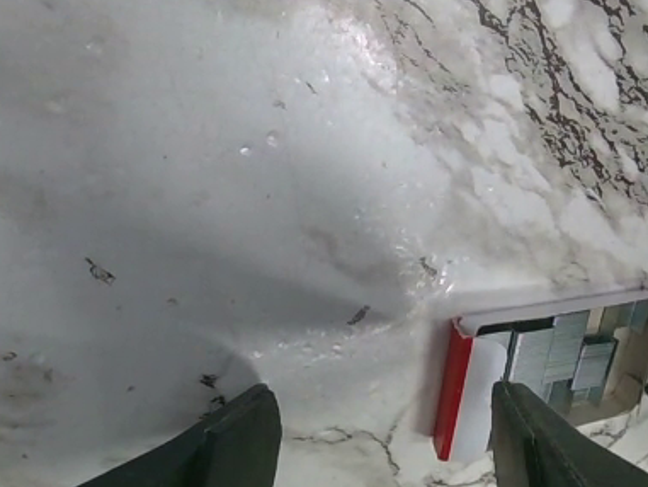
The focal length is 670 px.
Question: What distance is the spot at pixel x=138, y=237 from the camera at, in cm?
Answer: 12.8 cm

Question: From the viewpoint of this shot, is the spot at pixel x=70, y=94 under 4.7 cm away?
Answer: no

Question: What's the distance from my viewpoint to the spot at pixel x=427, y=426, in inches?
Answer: 6.9 in

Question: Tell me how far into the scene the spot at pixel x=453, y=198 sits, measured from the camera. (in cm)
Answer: 15.0 cm

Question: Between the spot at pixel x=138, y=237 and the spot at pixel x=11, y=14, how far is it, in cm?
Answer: 4.0 cm

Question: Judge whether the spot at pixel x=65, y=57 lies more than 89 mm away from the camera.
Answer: yes

